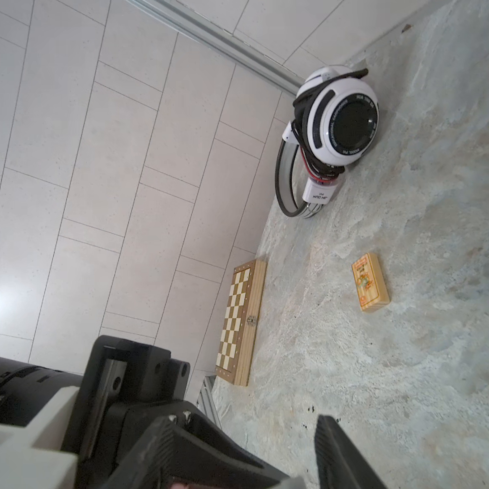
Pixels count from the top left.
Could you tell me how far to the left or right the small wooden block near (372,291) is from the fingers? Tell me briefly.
About 0.147 m to the right.
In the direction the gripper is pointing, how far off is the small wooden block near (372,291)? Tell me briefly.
That'd be 0.205 m.
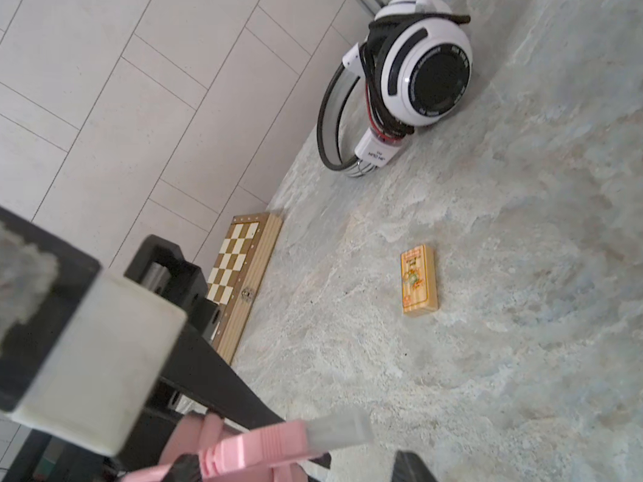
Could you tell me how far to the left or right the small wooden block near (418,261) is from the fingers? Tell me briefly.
About 0.120 m to the right.
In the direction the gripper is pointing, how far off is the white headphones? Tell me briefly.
That'd be 0.367 m.
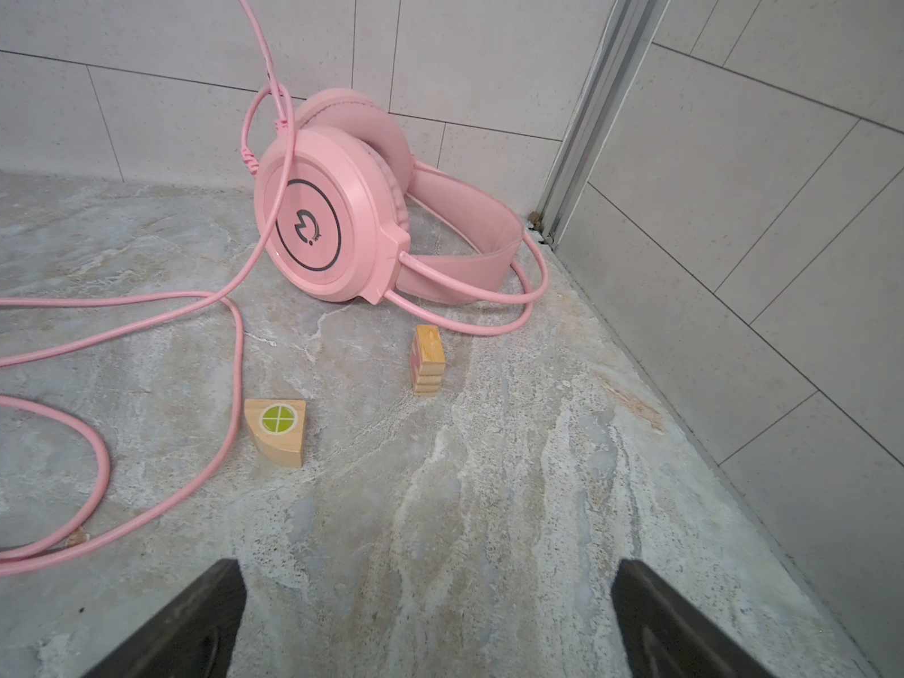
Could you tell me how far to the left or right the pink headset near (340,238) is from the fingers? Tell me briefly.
About 0.049 m to the left.
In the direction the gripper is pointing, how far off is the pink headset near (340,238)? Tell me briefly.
That'd be 0.181 m.
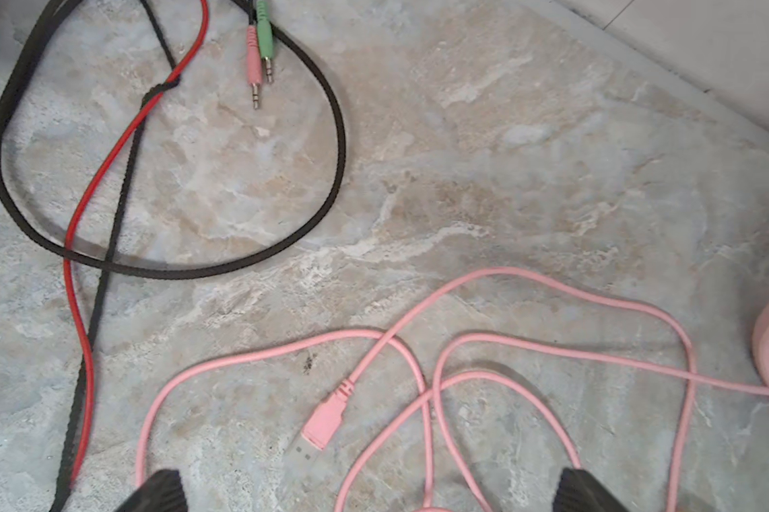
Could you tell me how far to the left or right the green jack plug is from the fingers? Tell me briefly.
About 0.060 m to the left.
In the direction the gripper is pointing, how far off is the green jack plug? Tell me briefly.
That'd be 0.245 m.
